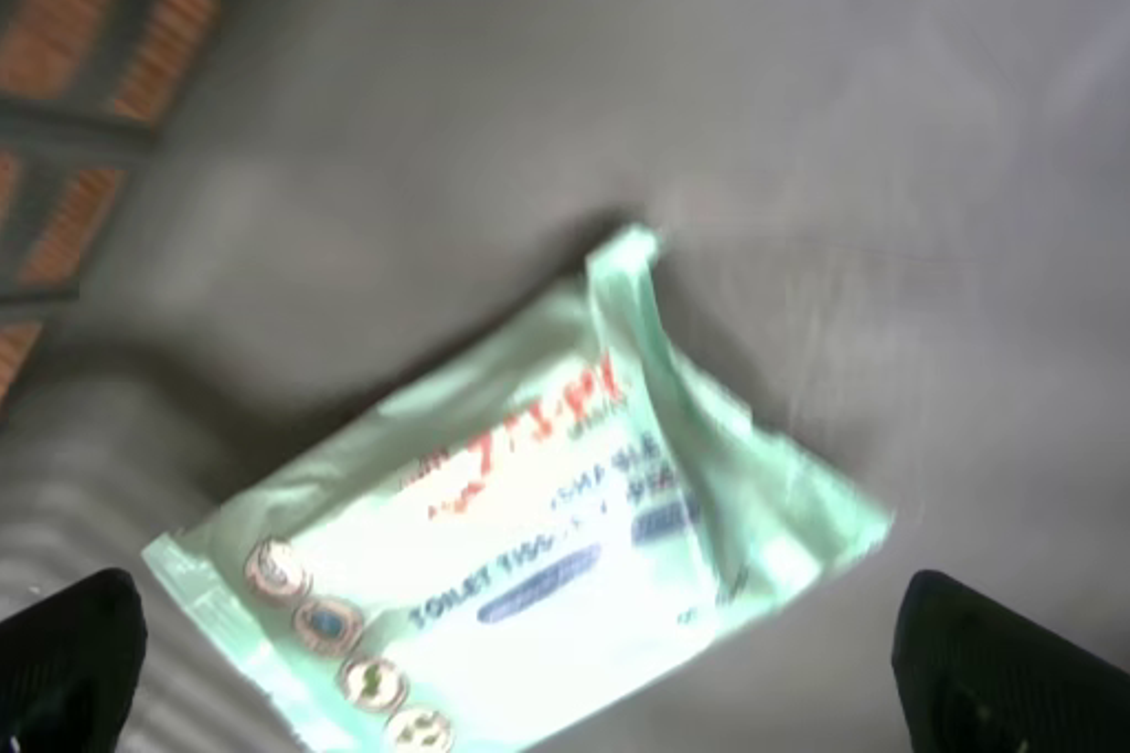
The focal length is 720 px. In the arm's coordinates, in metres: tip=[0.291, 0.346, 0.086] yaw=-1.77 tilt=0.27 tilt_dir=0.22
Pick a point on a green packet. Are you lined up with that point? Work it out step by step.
Green packet: at (555, 520)
Where the gripper would land: (527, 483)
Gap right in the picture ~ 0.006 m
Gap up in the picture ~ -0.008 m
Picture right, in the arm's axes = (cos(yaw), sin(yaw)) = (cos(-1.77), sin(-1.77)) = (-0.198, -0.980)
Picture up, in the arm's axes = (-sin(yaw), cos(yaw)) = (0.980, -0.198)
Move = gap right * picture right + gap up * picture up = 0.006 * (-0.198, -0.980) + (-0.008) * (0.980, -0.198) = (-0.009, -0.004) m
Goal = tip + move = (0.291, 0.346) + (-0.009, -0.004) = (0.282, 0.342) m
Length of the move = sqrt((-0.009)**2 + (-0.004)**2) = 0.010 m
Lined up (within 0.02 m)? 0.010 < 0.02, so yes
